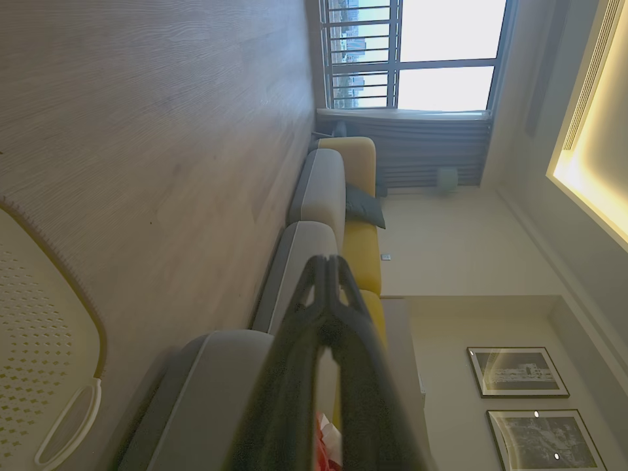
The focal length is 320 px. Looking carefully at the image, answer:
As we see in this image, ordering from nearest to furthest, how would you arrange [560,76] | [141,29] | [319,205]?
[141,29]
[319,205]
[560,76]

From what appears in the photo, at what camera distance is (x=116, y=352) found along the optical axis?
2.218 feet

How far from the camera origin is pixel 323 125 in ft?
12.536

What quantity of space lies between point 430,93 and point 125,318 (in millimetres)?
4424

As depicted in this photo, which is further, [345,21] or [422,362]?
[345,21]

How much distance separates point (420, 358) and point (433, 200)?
2.184m

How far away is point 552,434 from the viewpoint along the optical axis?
7.598 ft

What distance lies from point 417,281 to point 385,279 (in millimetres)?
307

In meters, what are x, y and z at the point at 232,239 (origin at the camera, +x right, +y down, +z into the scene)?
(-0.329, 0.013, 1.316)

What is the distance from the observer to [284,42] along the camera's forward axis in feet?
7.276

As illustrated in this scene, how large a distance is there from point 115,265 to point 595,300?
3.768 metres

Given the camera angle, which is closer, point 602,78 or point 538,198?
point 602,78

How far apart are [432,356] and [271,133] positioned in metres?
2.415

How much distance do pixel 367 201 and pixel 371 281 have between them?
102.7cm

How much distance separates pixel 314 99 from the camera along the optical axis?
371.0 cm

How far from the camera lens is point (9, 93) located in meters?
0.471

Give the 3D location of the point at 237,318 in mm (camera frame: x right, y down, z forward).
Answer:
(-316, 339, 1348)

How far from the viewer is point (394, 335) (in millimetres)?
2533

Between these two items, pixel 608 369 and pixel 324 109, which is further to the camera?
pixel 324 109

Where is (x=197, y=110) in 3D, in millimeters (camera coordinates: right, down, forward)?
(-373, -402, 1036)

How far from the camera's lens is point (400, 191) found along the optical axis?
173.10 inches

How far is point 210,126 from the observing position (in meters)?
1.130

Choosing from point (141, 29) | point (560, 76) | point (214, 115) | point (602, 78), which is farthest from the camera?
point (560, 76)
